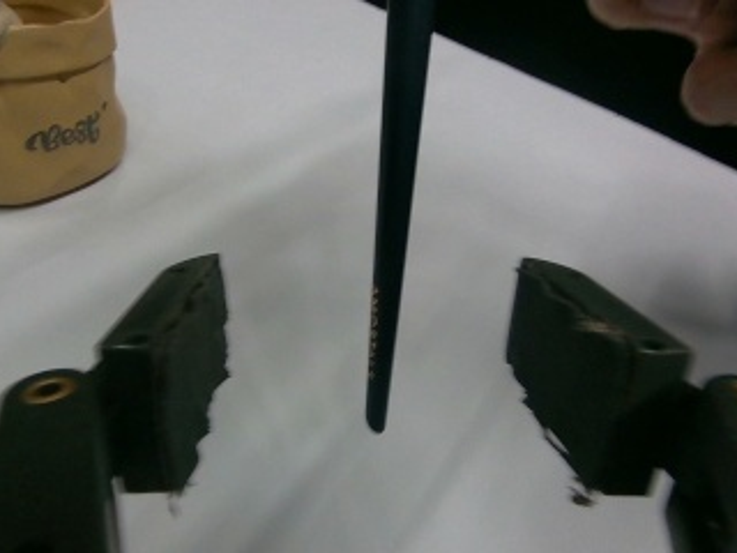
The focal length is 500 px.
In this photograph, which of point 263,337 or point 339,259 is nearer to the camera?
point 263,337

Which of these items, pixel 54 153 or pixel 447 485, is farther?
pixel 54 153

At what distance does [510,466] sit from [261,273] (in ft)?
0.42

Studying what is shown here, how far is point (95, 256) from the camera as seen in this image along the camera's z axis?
0.20 metres

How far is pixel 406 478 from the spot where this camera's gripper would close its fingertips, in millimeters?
90

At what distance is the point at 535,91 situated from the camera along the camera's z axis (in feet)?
1.51

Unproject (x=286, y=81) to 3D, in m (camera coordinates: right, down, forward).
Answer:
(-0.059, -0.140, 0.356)

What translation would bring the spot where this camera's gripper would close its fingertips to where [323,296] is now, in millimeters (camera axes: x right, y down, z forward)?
(-20, 1, 111)

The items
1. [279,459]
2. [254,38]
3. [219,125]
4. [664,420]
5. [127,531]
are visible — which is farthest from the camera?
[254,38]

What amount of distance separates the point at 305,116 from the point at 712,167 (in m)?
0.35

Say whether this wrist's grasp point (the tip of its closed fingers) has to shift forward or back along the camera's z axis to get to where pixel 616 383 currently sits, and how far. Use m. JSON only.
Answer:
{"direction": "back", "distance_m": 0.040}

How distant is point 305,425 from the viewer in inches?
7.05

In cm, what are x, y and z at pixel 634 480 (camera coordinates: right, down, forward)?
(4.0, 3.1, 7.9)

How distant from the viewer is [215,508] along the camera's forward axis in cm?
15.1

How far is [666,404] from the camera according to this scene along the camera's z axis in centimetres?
7.4

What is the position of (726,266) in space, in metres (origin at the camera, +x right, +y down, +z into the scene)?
(0.225, -0.007, 0.336)

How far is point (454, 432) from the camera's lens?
19.5 cm

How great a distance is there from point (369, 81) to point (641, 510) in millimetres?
323

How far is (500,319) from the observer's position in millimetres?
245

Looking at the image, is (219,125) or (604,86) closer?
(219,125)

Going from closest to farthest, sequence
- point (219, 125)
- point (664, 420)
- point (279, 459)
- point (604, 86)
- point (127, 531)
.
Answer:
point (664, 420), point (127, 531), point (279, 459), point (219, 125), point (604, 86)

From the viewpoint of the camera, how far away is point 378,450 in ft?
0.59

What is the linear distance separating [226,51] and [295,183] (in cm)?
16.0

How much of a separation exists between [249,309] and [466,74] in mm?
334

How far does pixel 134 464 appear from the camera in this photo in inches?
2.76

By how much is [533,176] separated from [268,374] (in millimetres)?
245

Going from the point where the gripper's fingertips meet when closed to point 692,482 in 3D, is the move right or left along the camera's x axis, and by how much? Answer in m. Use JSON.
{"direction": "right", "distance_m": 0.043}
